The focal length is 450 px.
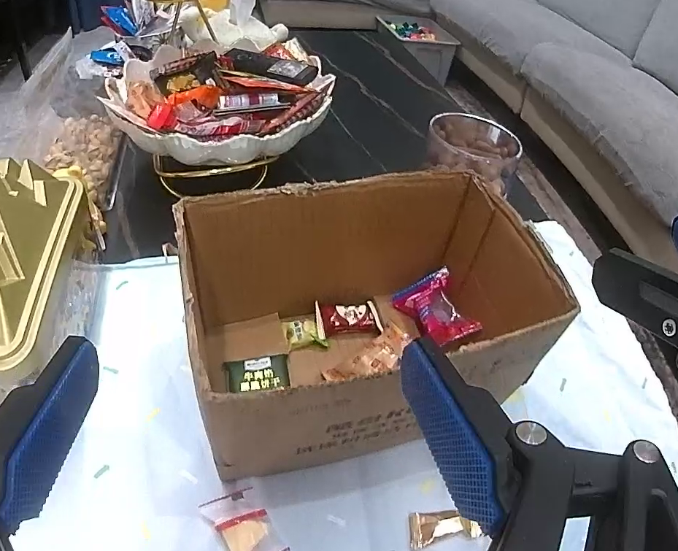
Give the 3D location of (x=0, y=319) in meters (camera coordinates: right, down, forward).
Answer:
(-0.219, 0.036, 0.234)

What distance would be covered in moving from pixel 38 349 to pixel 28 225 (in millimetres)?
99

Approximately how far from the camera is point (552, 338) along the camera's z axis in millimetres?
267

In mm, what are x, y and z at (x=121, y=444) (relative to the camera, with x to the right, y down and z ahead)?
(-164, 139, 307)

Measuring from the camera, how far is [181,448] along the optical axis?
31.7 centimetres

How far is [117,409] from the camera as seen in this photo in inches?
12.84

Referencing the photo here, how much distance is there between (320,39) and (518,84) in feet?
2.393

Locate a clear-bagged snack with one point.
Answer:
(244, 528)

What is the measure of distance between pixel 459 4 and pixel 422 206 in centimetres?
152.8

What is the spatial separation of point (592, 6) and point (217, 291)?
6.342ft

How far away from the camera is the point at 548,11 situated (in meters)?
1.550

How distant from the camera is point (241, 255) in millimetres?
328

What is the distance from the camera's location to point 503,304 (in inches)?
13.45

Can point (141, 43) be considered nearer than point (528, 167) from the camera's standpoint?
Yes

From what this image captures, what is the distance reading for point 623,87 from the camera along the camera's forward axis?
3.100 feet

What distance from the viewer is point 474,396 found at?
9.5 cm

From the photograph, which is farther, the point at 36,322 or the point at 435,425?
the point at 36,322

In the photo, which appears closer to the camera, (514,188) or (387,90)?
(514,188)
